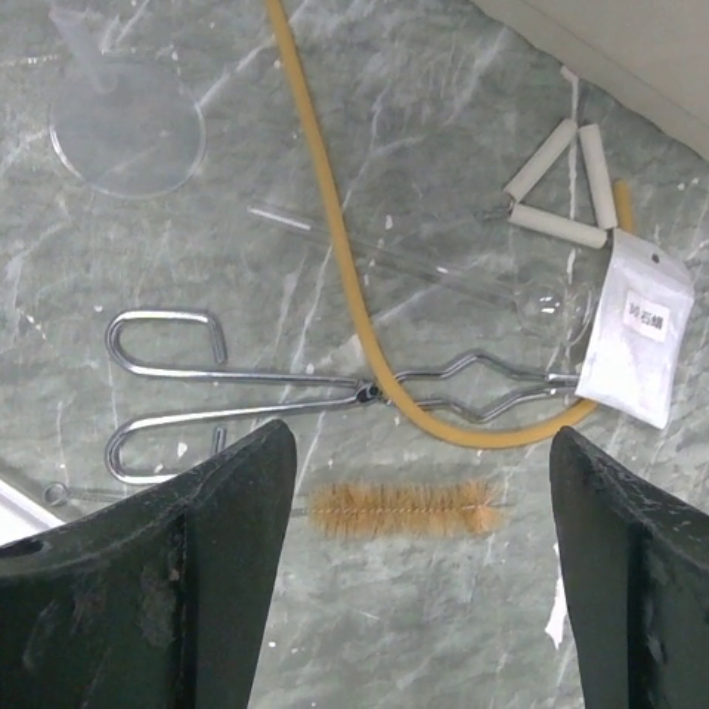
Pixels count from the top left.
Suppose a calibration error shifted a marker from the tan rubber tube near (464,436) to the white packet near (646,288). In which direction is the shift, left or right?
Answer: right
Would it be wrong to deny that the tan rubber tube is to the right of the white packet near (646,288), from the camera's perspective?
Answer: no
